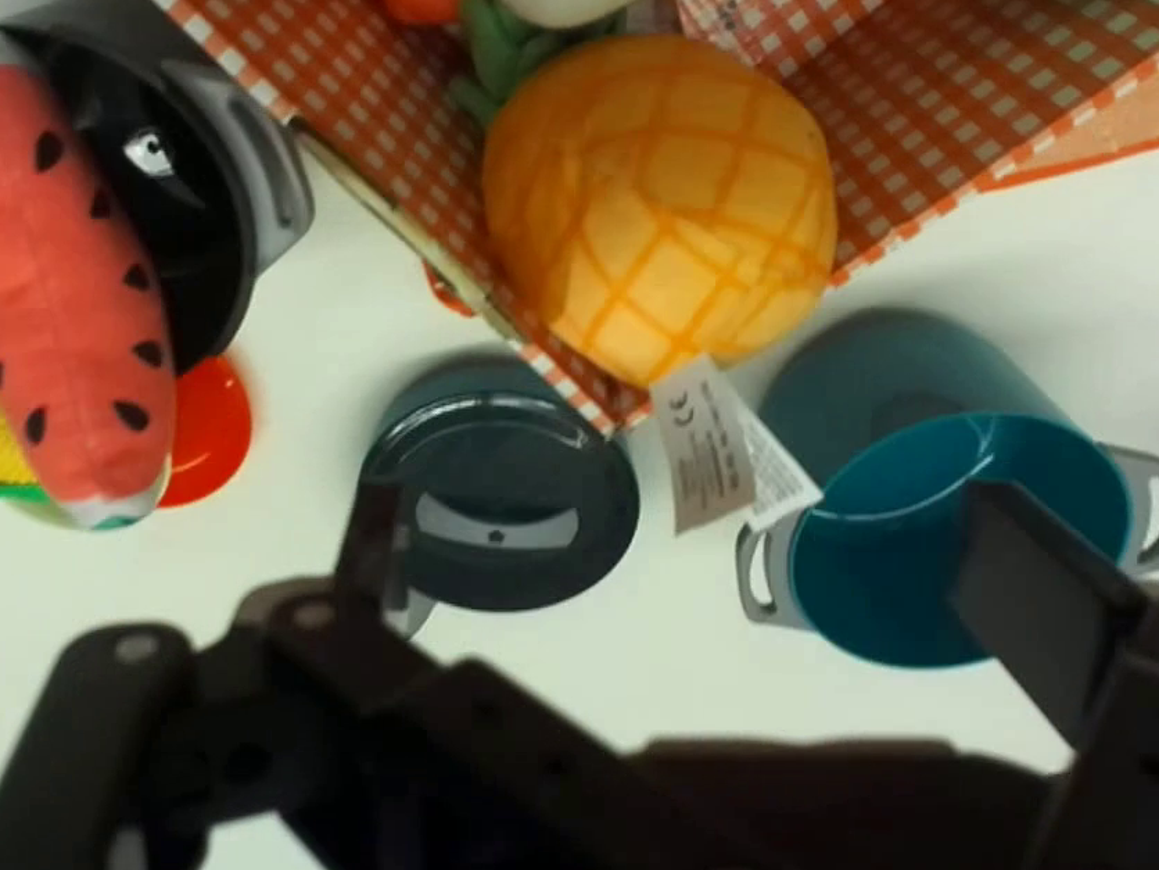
measured distance the orange toy at (659, 186) to the white tag at (732, 466) - 0.066 meters
the orange toy at (659, 186) aperture needed - 0.086 meters
